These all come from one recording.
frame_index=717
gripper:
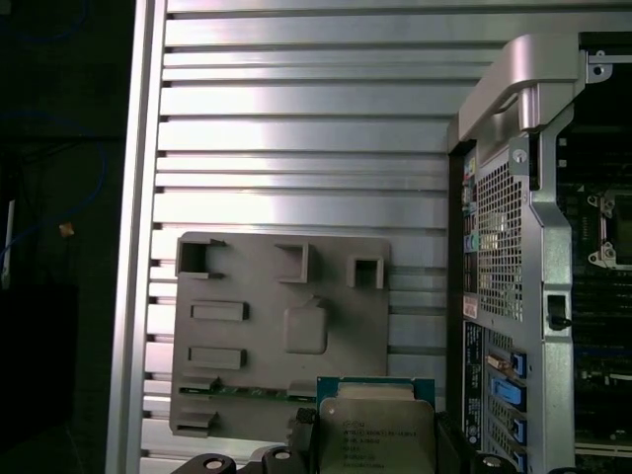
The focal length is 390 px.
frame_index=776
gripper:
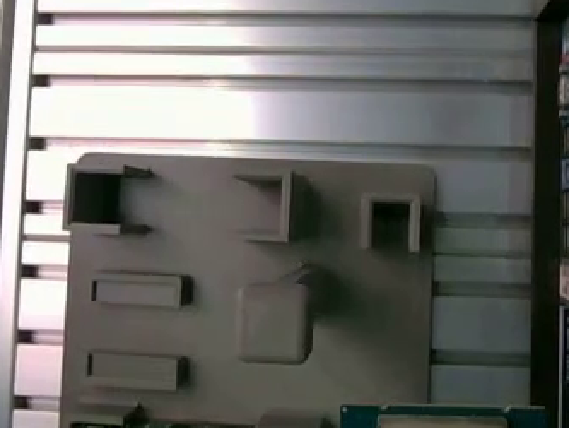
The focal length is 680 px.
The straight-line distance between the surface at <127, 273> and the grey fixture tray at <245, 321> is 16.8 cm.
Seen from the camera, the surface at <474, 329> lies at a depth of 38.8 cm.
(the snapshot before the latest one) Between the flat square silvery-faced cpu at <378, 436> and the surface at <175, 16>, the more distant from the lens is the surface at <175, 16>.
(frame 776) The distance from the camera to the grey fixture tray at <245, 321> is 26.3 cm.
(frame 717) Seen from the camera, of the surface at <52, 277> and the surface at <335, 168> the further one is the surface at <52, 277>.
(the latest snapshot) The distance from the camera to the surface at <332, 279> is 39.6 cm.
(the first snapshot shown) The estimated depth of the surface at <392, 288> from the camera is 39.6 cm.
